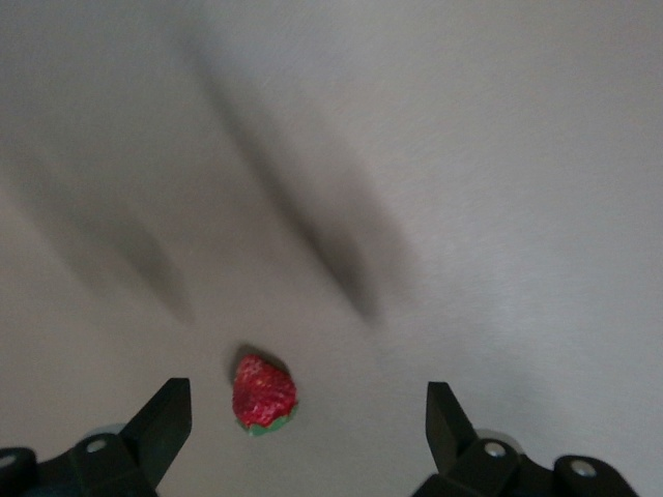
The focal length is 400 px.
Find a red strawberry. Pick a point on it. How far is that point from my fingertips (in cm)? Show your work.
Where the fingertips would meet: at (309, 404), depth ~ 16.4 cm
Red strawberry: at (263, 390), depth ~ 19.2 cm
Ahead = object depth - fingertip depth = 19.2 - 16.4 = 2.8 cm
Right of the fingertips ~ -2.4 cm
Down from the fingertips ~ 0.4 cm
Distance = sqrt(ahead**2 + right**2 + down**2) = sqrt(2.8**2 + (-2.4)**2 + 0.4**2) = 3.7 cm
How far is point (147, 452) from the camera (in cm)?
11.7
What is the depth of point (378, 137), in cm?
17.0
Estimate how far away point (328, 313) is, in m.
0.195
